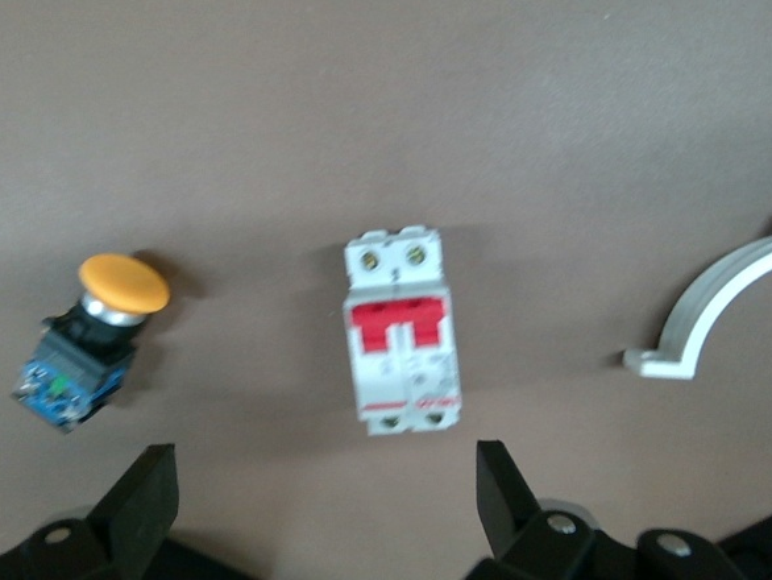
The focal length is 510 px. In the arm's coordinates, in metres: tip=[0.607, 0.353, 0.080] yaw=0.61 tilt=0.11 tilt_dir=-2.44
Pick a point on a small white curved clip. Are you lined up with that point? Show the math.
Small white curved clip: at (713, 311)
Spot straight below the gripper: (355, 365)
Offset right in the image ≈ 0.152 m
Offset up in the image ≈ 0.032 m
Image right, in the arm's axes = (cos(yaw), sin(yaw)) = (cos(0.61), sin(0.61)) = (0.820, 0.573)
Image up, in the arm's axes = (-sin(yaw), cos(yaw)) = (-0.573, 0.820)
Move = offset right × image right + offset up × image up = 0.152 × (0.820, 0.573) + 0.032 × (-0.573, 0.820) = (0.106, 0.113) m
New position = tip + move = (0.607, 0.353) + (0.106, 0.113) = (0.713, 0.466) m
Distance to move = √(0.106² + 0.113²) = 0.155 m
Lined up (within 0.02 m)? 0.155 ≥ 0.02, so no
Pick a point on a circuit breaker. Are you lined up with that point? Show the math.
Circuit breaker: at (399, 332)
Spot straight below the gripper: (355, 365)
Offset right in the image ≈ 0.023 m
Offset up in the image ≈ 0.034 m
Image right, in the arm's axes = (cos(yaw), sin(yaw)) = (cos(0.61), sin(0.61)) = (0.820, 0.573)
Image up, in the arm's axes = (-sin(yaw), cos(yaw)) = (-0.573, 0.820)
Move = offset right × image right + offset up × image up = 0.023 × (0.820, 0.573) + 0.034 × (-0.573, 0.820) = (-0.001, 0.041) m
New position = tip + move = (0.607, 0.353) + (-0.001, 0.041) = (0.606, 0.394) m
Distance to move = √((-0.001)² + 0.041²) = 0.041 m
Lined up (within 0.02 m)? 0.041 ≥ 0.02, so no
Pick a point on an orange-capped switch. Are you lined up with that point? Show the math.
Orange-capped switch: at (92, 338)
Spot straight below the gripper: (355, 365)
Offset right in the image ≈ -0.115 m
Offset up in the image ≈ 0.021 m
Image right, in the arm's axes = (cos(yaw), sin(yaw)) = (cos(0.61), sin(0.61)) = (0.820, 0.573)
Image up, in the arm's axes = (-sin(yaw), cos(yaw)) = (-0.573, 0.820)
Move = offset right × image right + offset up × image up = -0.115 × (0.820, 0.573) + 0.021 × (-0.573, 0.820) = (-0.106, -0.049) m
New position = tip + move = (0.607, 0.353) + (-0.106, -0.049) = (0.501, 0.304) m
Distance to move = √((-0.106)² + (-0.049)²) = 0.117 m
Lined up (within 0.02 m)? 0.117 ≥ 0.02, so no
